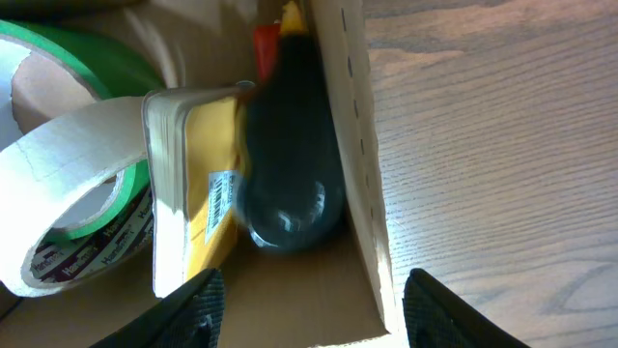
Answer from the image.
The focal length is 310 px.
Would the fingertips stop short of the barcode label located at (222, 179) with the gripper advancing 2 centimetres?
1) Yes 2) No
1
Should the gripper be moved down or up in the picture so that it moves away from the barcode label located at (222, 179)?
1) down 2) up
1
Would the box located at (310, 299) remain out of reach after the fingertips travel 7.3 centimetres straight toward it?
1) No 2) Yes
1
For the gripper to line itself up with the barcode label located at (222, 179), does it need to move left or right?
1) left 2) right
1
